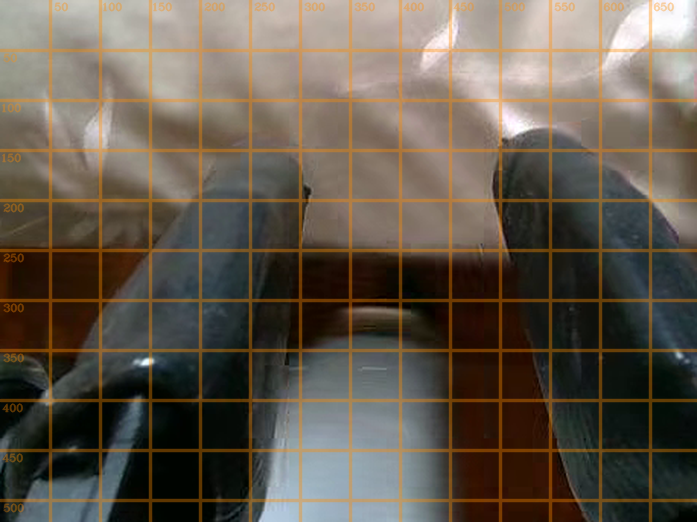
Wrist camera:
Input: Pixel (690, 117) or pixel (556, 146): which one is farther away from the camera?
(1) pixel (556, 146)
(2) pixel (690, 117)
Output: (2)
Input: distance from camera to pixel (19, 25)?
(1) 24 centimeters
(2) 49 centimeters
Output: (1)
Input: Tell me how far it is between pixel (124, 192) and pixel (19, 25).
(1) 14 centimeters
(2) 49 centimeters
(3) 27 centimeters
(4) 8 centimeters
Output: (4)
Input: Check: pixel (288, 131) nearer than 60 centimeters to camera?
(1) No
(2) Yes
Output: (2)
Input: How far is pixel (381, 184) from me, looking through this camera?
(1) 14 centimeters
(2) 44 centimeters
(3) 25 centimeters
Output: (3)
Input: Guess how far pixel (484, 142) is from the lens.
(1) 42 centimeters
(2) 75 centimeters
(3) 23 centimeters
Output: (3)
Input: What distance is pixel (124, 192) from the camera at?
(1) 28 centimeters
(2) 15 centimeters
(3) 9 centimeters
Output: (1)
